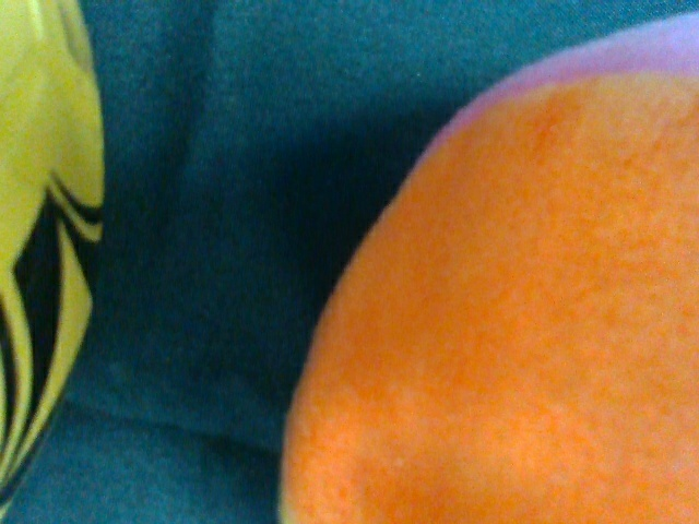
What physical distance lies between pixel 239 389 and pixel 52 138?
7.5 centimetres

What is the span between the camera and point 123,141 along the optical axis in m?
0.14

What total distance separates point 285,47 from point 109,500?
0.332ft

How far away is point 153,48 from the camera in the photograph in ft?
0.46

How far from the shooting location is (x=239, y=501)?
139mm

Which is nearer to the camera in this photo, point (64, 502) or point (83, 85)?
point (83, 85)

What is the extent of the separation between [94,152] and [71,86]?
13 millimetres

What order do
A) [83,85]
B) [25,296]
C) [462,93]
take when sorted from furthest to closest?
[462,93], [83,85], [25,296]

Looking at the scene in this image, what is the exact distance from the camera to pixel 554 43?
5.41 inches

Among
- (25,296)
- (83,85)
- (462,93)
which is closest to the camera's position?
(25,296)

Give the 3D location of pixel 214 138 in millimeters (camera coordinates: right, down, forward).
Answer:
(-29, -26, 139)

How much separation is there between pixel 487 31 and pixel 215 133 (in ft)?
0.20

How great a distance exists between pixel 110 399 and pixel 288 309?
0.136 feet

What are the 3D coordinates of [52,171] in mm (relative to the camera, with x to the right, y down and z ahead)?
(-34, -10, 77)

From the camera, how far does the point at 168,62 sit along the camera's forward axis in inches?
5.49

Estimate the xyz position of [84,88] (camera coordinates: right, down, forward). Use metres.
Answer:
(-0.036, -0.024, 0.092)

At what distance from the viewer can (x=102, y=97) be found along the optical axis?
0.457 feet

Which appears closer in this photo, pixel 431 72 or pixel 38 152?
pixel 38 152

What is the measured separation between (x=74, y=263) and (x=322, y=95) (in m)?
0.07

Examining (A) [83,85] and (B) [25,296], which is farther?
(A) [83,85]

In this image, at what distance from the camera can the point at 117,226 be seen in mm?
139

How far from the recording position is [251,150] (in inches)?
5.48

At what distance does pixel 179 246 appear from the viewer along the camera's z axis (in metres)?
0.14
